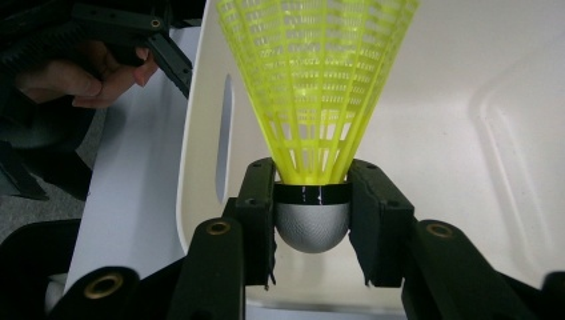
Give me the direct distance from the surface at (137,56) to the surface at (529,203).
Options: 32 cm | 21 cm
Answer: 32 cm
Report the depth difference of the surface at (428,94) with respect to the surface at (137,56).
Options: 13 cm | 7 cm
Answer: 7 cm
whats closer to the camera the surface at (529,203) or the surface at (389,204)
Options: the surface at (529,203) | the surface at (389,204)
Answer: the surface at (389,204)
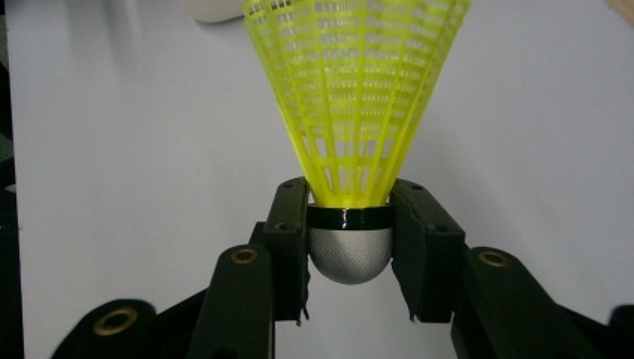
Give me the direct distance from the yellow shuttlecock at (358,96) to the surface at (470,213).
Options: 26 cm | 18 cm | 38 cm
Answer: 18 cm
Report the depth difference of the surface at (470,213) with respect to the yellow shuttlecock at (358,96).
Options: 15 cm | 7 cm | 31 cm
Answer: 15 cm
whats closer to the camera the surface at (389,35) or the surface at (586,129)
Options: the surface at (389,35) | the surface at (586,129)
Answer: the surface at (389,35)
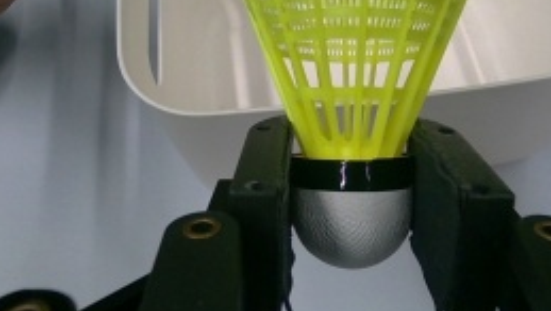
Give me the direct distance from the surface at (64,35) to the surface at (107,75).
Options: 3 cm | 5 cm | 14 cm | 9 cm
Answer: 5 cm
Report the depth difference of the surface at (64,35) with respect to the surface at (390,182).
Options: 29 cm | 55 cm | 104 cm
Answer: 29 cm
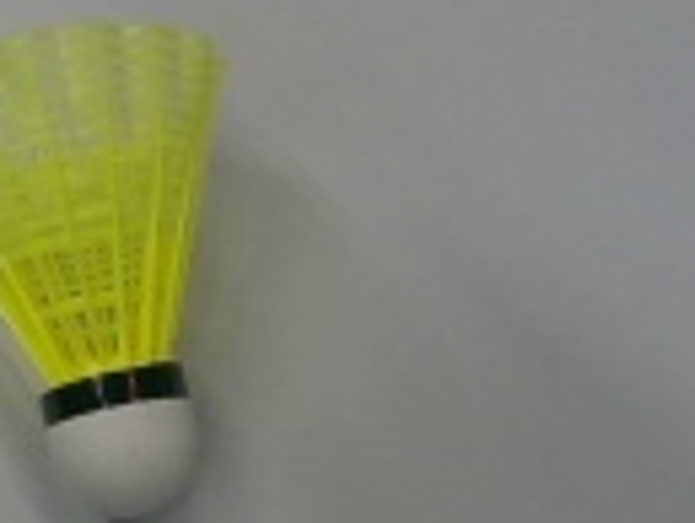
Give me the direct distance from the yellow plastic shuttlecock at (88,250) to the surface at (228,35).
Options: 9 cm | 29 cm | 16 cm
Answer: 9 cm
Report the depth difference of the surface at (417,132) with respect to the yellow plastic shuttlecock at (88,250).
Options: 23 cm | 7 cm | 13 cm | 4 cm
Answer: 7 cm
